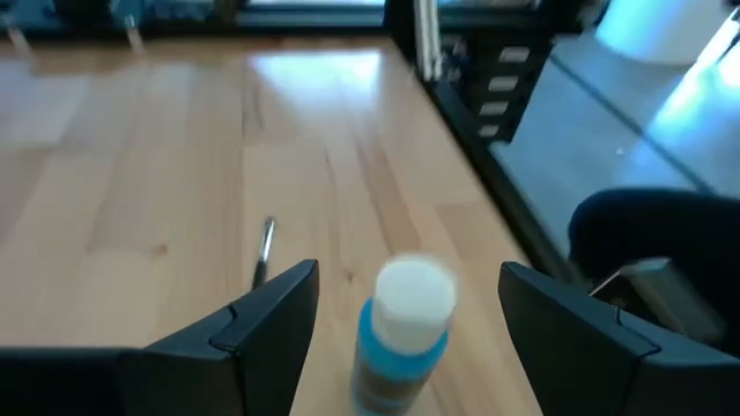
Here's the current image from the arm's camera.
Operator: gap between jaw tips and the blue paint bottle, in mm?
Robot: approx. 13mm
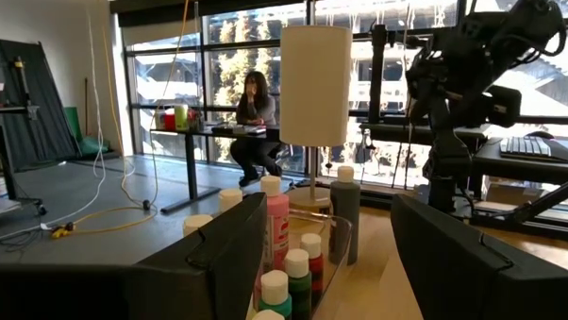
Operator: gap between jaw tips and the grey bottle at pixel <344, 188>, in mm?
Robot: approx. 382mm
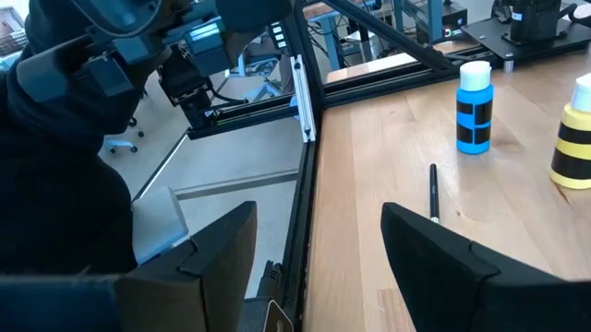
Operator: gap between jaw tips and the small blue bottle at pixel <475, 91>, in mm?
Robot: approx. 277mm
